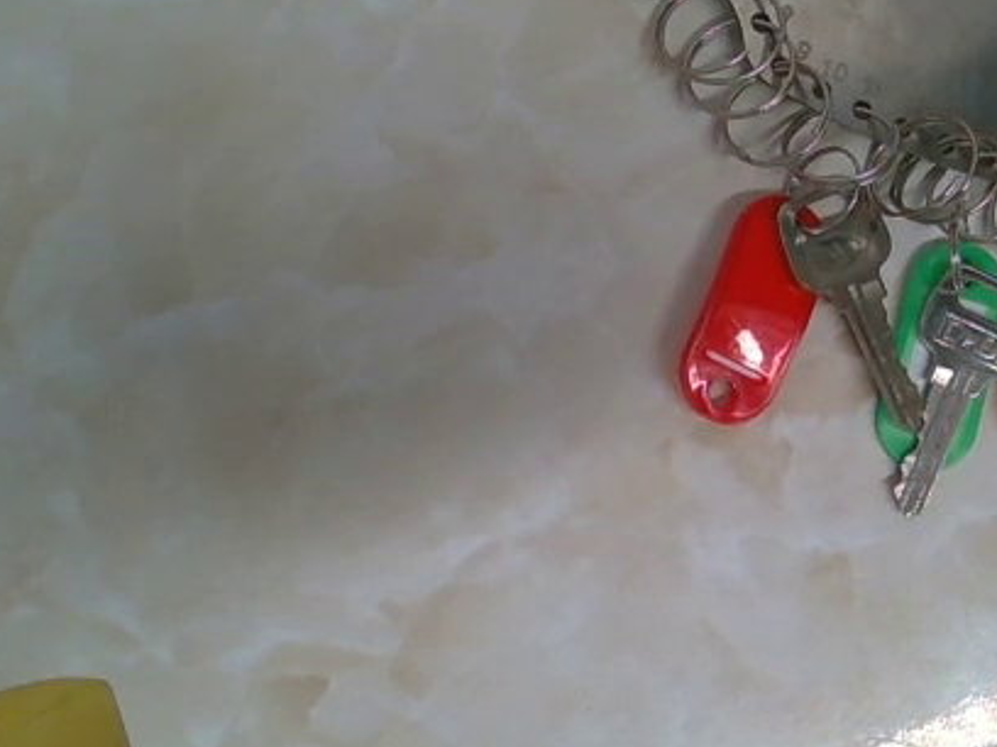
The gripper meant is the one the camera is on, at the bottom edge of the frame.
| the keys @ (942, 367) fingertip range | 13.5 cm |
